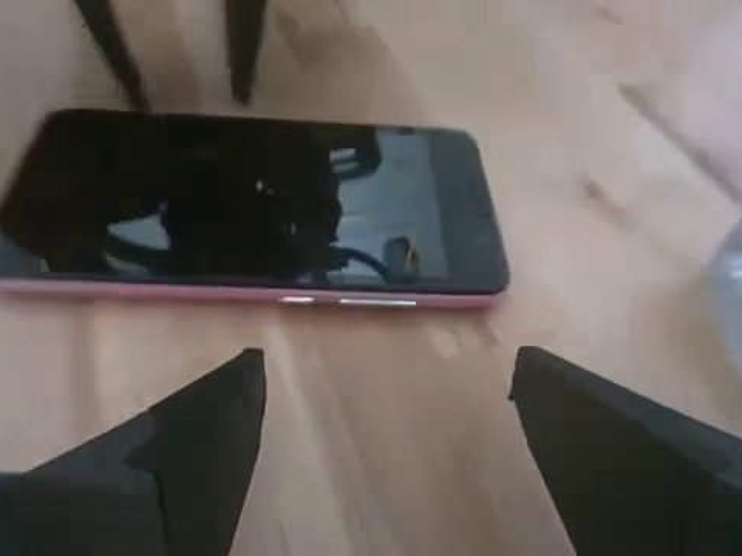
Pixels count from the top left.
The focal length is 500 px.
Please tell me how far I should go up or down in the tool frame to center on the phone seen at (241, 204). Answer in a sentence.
You'd move 0.024 m up.
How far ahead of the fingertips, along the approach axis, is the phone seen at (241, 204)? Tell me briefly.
The phone seen at (241, 204): 0.053 m.
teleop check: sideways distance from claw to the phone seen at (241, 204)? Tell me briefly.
Approximately 0.041 m left.
